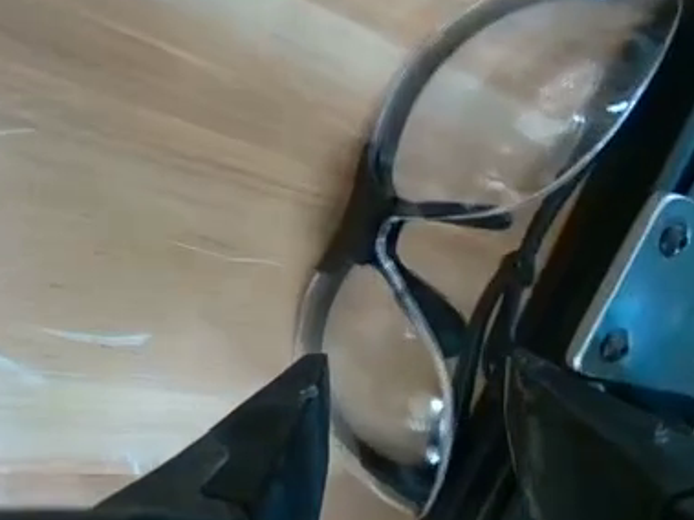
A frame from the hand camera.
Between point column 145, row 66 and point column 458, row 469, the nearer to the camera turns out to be point column 145, row 66.
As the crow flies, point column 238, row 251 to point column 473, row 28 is 6.9 centimetres.
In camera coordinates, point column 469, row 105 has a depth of 13.2 centimetres.
